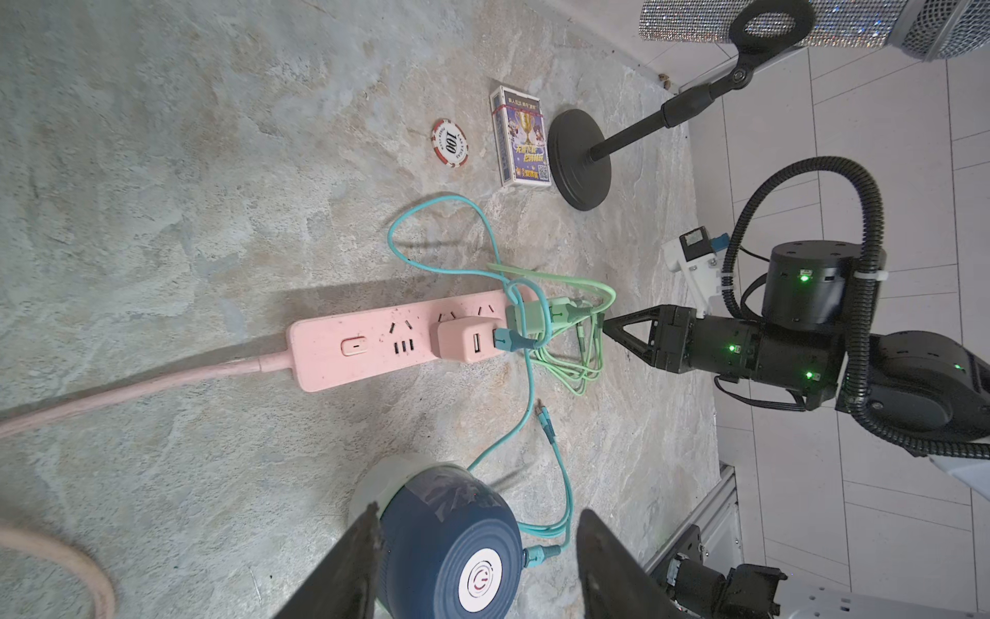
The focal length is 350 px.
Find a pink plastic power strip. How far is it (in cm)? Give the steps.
Position in the image: (345, 346)
Edge pixels: (395, 306), (407, 366)
Span in pixels = sqrt((407 - 395)**2 + (366 - 306)**2) = 61 px
Physical span ~ 4.2 cm
Distance from the camera = focal length * physical span / span in pixels = 350 * 4.2 / 61 = 24.1 cm
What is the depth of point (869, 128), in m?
0.52
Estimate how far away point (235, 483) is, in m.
0.21
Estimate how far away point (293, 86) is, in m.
0.24
